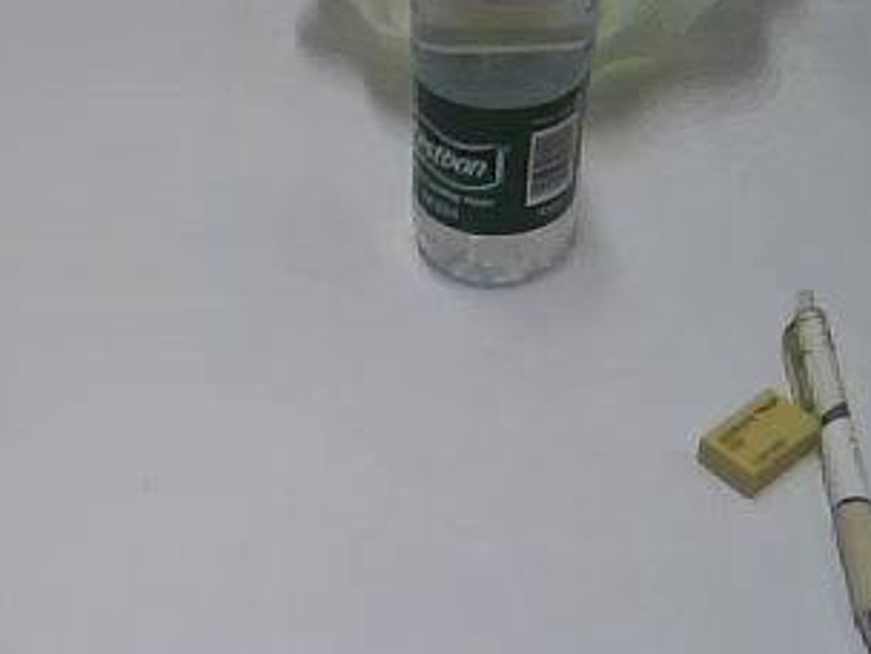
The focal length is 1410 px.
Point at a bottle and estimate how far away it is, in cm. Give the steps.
Pixel: (502, 81)
Endpoints: (411, 47), (594, 47)
Apparent span = 594 - 411 = 183 px
Physical span: about 5.7 cm
Depth = focal length * physical span / apparent span = 1410 * 5.7 / 183 = 43.9 cm
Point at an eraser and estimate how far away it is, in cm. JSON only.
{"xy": [757, 443], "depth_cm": 43.5}
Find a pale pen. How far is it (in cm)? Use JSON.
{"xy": [846, 483], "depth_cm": 43.3}
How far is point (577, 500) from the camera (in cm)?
43.8
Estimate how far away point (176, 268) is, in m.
0.524
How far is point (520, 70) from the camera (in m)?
0.440
